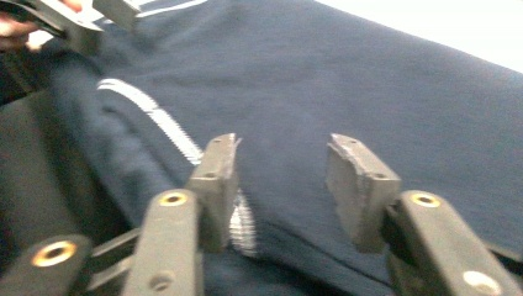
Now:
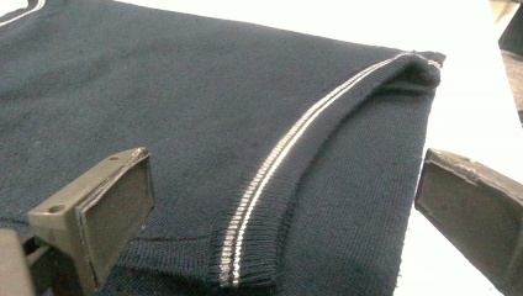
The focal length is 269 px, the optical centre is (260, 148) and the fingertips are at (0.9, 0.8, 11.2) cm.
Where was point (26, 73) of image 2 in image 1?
[236, 61]
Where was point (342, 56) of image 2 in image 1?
out of view
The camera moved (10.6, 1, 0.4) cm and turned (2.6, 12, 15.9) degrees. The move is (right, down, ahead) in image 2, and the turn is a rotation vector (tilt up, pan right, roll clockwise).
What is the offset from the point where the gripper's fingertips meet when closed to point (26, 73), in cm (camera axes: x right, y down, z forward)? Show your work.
Same point in image 1: (236, 61)
Lens distortion: small
Corrected for the turn = (236, 61) rotated by (-2.6, -12, -15.9) degrees = (156, 88)
Shift in x = 156 - 26 = 130 px
Pixels from centre = 156 - 260 = -104 px
Depth = (focal length * move right - pixels from centre * move ahead) / shift = (269 * 10.6 - (-104) * 0.4) / 130 = (2851.4 - (-41.6)) / 130 = 2893 / 130 = 22.3 cm
Right of the camera ~ -19.6 cm
Down from the camera ~ -6.3 cm
From the fingertips = (right, down, depth) - fingertips = (-19.6, -6.3, 22.3) - (0.9, 0.8, 11.2) = (-20.5, -7.1, 11.1) cm
If I closed now, would that point be between the fingertips? no
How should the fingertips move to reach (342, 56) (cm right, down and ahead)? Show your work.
Same point in image 1: out of view, so can't triangulate
Depth by eye ~ 23.2 cm
Right of the camera ~ 7.1 cm
Down from the camera ~ -8.1 cm
From the fingertips = (right, down, depth) - fingertips = (7.1, -8.1, 23.2) - (0.9, 0.8, 11.2) = (6.2, -8.9, 12.0) cm
If I closed now, would that point be between the fingertips? no
